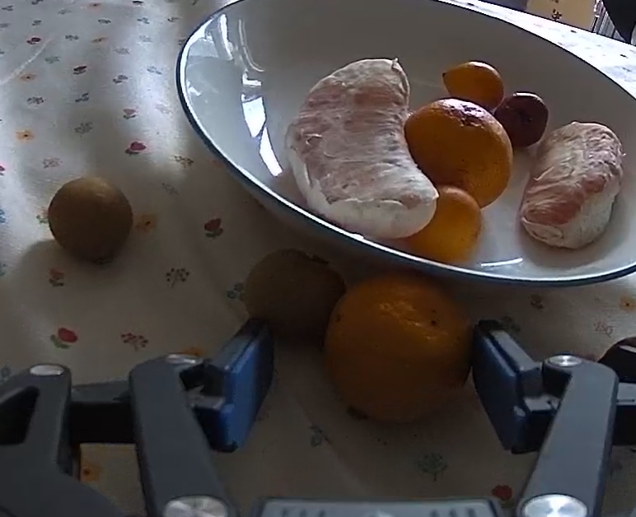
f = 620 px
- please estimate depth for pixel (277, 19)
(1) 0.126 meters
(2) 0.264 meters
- 2
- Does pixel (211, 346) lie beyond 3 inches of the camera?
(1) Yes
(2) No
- 1
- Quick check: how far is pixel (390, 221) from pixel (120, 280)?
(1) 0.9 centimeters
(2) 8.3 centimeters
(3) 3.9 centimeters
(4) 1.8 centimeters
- 2
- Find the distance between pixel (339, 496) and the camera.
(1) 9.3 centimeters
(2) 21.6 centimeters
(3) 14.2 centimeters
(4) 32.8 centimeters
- 3
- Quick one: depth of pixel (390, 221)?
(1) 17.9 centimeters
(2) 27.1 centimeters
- 1
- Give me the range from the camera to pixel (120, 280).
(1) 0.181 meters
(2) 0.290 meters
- 1
